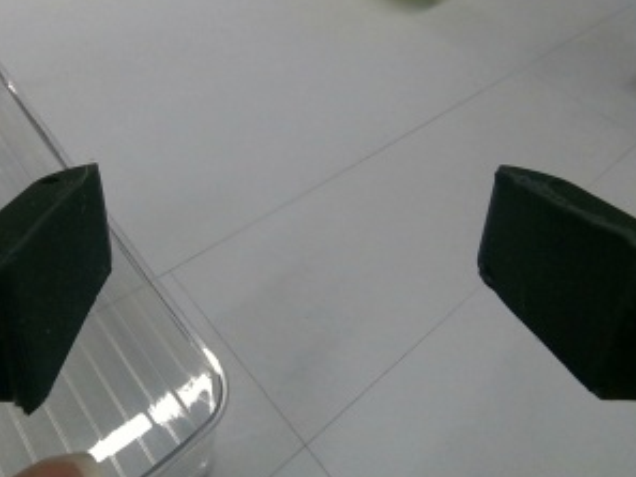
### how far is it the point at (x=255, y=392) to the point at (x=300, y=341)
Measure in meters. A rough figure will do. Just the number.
0.03

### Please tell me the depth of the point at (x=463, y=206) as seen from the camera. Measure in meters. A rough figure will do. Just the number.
0.26

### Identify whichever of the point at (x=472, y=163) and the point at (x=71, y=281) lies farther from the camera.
point at (x=472, y=163)

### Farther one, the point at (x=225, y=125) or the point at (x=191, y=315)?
point at (x=225, y=125)

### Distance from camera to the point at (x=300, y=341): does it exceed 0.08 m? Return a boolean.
true

